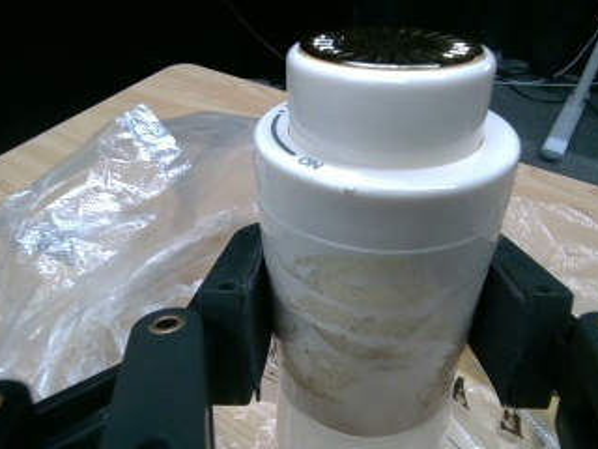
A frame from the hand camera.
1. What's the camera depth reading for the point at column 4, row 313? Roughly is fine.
12 centimeters
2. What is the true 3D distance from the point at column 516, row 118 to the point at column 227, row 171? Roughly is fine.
166 centimeters
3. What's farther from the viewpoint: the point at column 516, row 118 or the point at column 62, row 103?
the point at column 516, row 118
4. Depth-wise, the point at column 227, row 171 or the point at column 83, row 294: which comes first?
the point at column 83, row 294
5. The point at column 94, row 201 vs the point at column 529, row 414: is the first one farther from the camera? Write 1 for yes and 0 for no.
0
